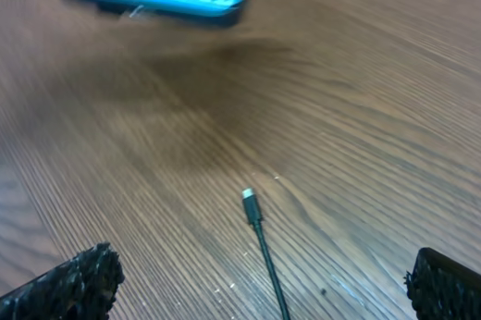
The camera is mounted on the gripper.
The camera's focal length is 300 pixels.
[INFO] fingertip distance (the phone): 16.4 cm.
